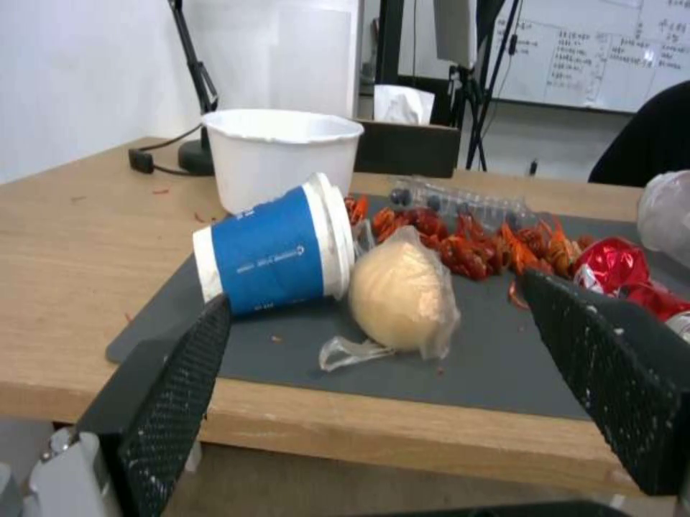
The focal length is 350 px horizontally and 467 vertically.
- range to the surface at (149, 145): 78.2 cm
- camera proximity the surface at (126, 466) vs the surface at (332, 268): The surface at (126, 466)
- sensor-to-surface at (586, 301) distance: 8.9 cm
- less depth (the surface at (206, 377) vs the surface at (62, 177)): The surface at (206, 377)
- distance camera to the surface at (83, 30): 78.0 cm
